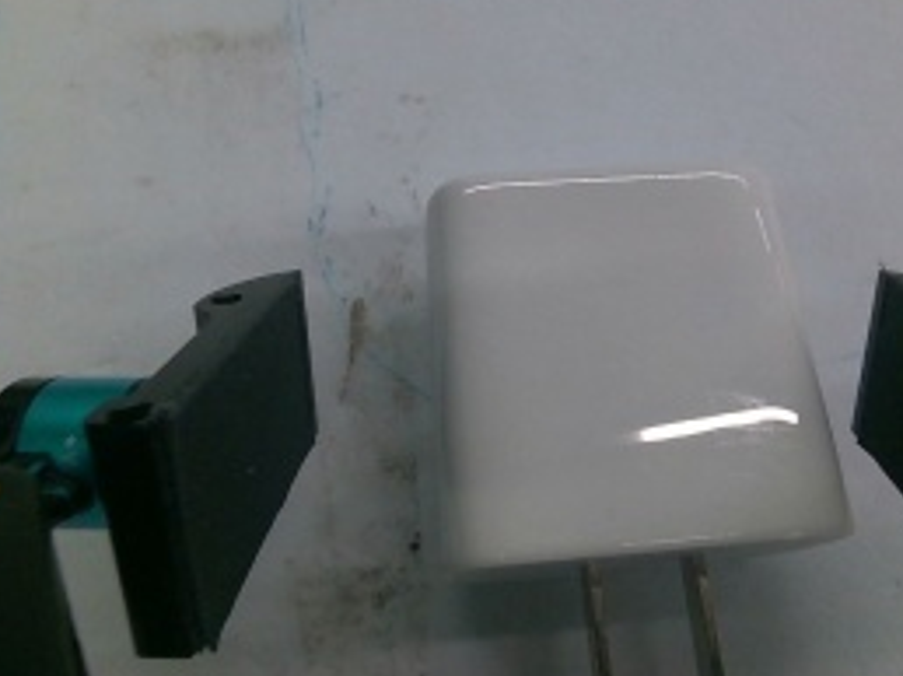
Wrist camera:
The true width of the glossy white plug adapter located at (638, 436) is 44 mm.
